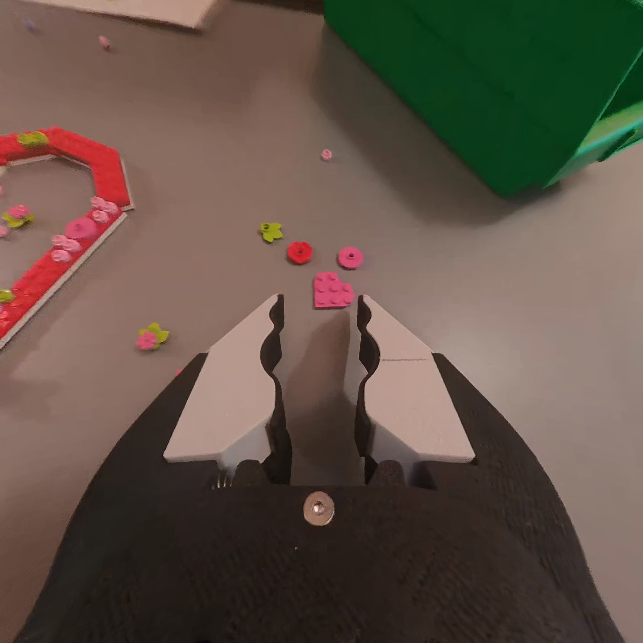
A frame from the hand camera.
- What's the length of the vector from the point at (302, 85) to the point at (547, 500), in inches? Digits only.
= 12.4
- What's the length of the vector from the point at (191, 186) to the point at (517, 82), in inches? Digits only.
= 8.4
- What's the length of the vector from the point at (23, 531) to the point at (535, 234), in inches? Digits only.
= 13.2
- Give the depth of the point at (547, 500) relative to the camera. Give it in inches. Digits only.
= 2.2
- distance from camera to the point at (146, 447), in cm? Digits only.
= 6.5
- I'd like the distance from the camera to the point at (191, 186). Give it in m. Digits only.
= 0.192
